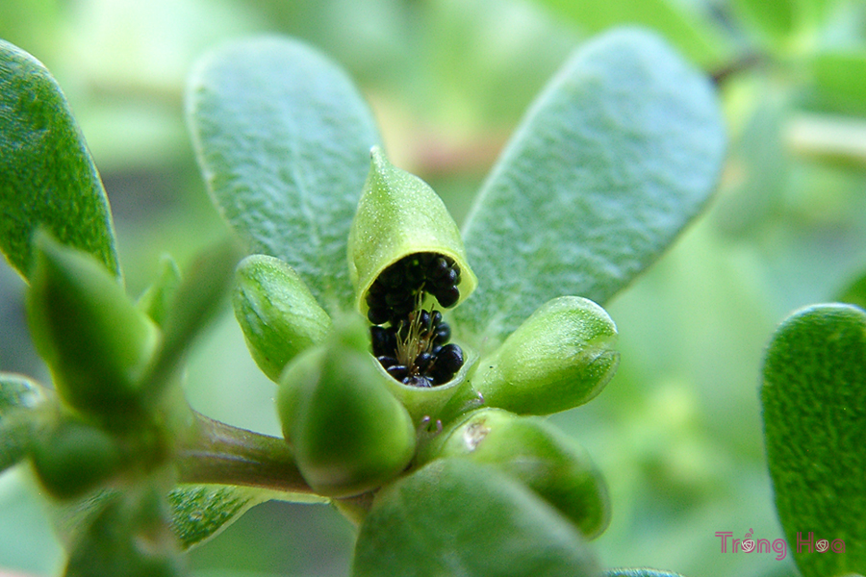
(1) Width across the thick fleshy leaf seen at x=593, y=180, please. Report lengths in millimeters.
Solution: approx. 7 mm
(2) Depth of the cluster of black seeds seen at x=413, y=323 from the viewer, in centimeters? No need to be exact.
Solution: approx. 4 cm
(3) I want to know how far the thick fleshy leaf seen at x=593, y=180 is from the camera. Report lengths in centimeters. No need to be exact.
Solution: approx. 5 cm
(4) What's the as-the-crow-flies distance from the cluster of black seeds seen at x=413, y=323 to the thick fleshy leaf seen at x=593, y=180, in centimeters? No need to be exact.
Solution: approx. 1 cm
